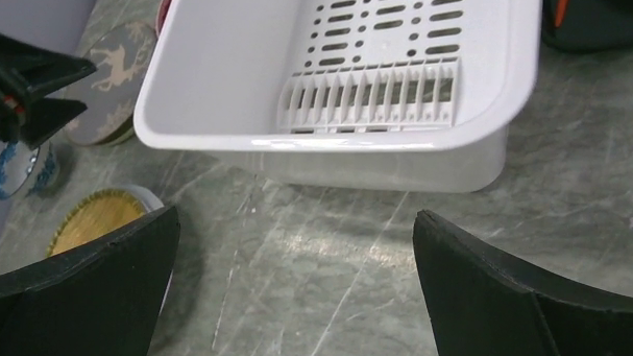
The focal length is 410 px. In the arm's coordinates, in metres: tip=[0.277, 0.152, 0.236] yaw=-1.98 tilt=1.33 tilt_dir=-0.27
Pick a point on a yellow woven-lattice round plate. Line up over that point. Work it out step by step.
Yellow woven-lattice round plate: pixel (105, 211)
Where the gripper would land: (440, 290)
Error right in the image ~ -0.370 m
Error up in the image ~ 0.108 m
Image right, in the arm's axes = (cos(yaw), sin(yaw)) = (cos(-1.98), sin(-1.98)) = (-0.398, -0.917)
Image up, in the arm's axes = (-sin(yaw), cos(yaw)) = (0.917, -0.398)
Move = error right * image right + error up * image up = -0.370 * (-0.398, -0.917) + 0.108 * (0.917, -0.398) = (0.246, 0.296) m
New position = tip + move = (0.277, 0.152) + (0.246, 0.296) = (0.523, 0.448) m
Distance to move = sqrt(0.246**2 + 0.296**2) = 0.385 m
Lined up to begin with (within 0.02 m)? 0.385 >= 0.02, so no
